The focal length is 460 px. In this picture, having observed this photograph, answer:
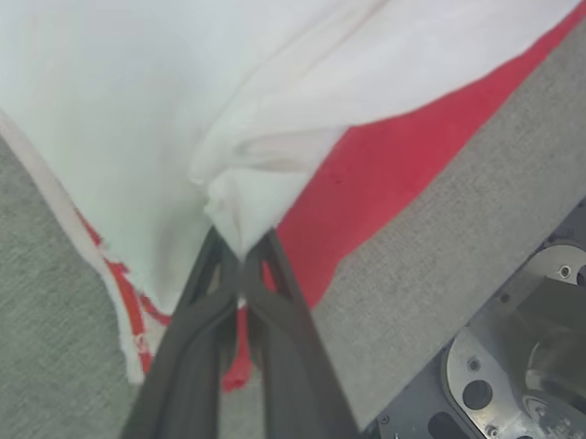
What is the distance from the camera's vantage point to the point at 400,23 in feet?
0.404

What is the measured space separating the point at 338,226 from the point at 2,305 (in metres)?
0.094

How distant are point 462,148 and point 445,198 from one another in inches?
0.67

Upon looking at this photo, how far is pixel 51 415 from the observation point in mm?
121

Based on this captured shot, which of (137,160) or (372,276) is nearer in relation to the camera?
(137,160)

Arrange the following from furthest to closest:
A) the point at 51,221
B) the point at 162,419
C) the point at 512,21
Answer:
the point at 512,21
the point at 51,221
the point at 162,419

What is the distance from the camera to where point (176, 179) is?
0.117m

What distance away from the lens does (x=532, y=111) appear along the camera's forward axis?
15.4 centimetres

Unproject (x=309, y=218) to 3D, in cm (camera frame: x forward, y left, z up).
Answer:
(13.3, -0.5, 0.1)

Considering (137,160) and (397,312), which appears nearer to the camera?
(137,160)

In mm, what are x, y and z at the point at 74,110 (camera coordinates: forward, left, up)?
(108, 54, 27)

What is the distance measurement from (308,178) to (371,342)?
0.060 metres

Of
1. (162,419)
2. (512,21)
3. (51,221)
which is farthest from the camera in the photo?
(512,21)

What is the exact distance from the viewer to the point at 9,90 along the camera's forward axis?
0.102m

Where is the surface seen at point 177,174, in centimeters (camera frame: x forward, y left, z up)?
(11.7, 3.0, 1.2)

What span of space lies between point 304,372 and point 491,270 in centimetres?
11.4

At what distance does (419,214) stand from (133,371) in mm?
98

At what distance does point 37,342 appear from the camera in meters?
0.116

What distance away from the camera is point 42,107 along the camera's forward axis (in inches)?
4.14

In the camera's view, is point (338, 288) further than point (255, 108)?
Yes

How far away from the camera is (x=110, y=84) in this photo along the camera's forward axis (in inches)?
4.27

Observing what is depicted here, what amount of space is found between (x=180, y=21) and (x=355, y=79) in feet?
0.158

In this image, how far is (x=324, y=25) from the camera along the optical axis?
4.62 inches
